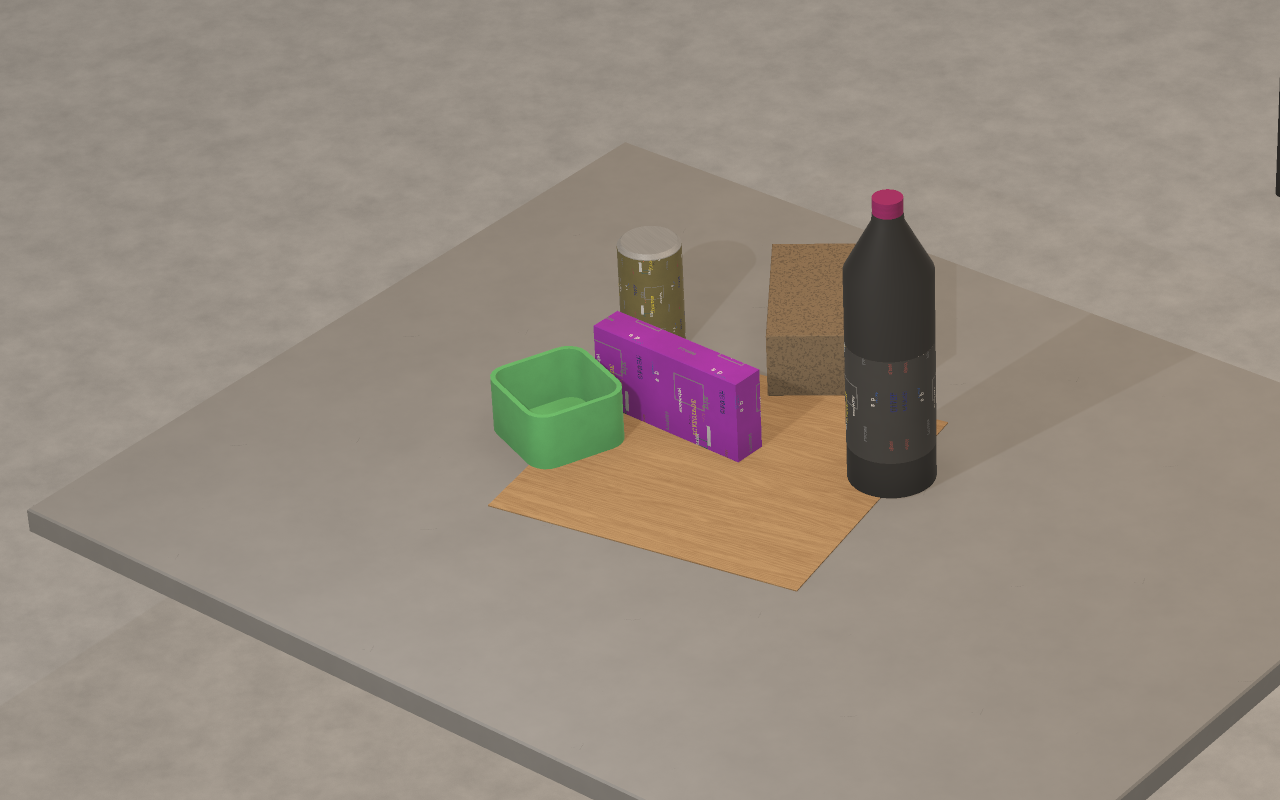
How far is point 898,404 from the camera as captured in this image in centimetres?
430.3

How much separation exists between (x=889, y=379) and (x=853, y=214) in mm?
1996

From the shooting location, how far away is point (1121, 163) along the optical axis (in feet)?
20.861

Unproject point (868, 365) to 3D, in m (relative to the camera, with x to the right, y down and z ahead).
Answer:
(0.218, -0.033, 4.286)

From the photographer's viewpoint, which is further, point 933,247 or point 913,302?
point 933,247

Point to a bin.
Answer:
(557,407)

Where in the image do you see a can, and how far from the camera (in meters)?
(652, 277), 4.545 meters

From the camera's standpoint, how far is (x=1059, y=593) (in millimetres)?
4214

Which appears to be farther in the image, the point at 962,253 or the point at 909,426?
the point at 962,253

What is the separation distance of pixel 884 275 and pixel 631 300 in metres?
0.409

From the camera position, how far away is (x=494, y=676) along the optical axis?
162.99 inches

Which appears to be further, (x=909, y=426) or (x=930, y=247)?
(x=930, y=247)

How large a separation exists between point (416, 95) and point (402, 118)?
72mm

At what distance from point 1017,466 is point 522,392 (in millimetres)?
504

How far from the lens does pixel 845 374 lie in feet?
14.199

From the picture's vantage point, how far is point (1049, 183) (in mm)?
6319

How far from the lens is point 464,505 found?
438.5 centimetres

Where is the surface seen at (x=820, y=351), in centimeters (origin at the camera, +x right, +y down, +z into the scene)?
(18.1, -4.9, 449.6)

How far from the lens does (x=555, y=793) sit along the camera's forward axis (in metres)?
5.168
